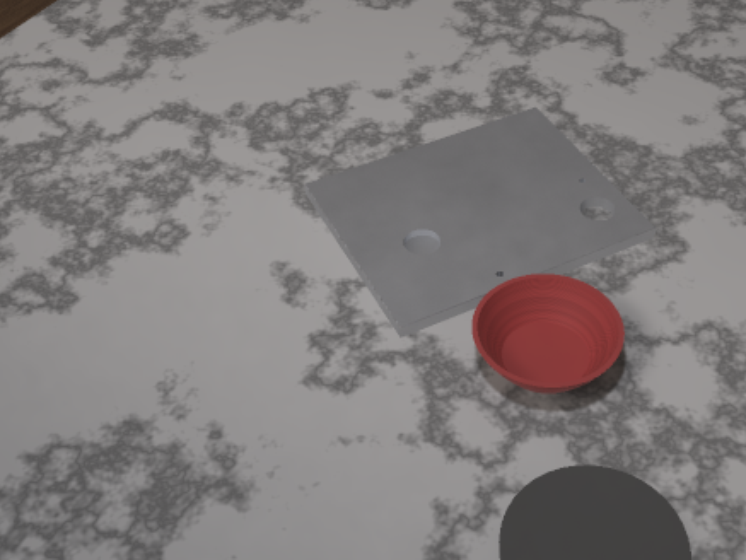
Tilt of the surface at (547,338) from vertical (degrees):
90°
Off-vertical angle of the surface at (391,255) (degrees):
90°
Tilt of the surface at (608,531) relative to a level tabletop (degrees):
0°
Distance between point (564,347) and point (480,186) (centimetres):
14 centimeters
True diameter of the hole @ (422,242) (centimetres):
2 centimeters
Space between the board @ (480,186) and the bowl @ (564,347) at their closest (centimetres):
2 centimeters
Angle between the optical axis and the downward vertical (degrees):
45°
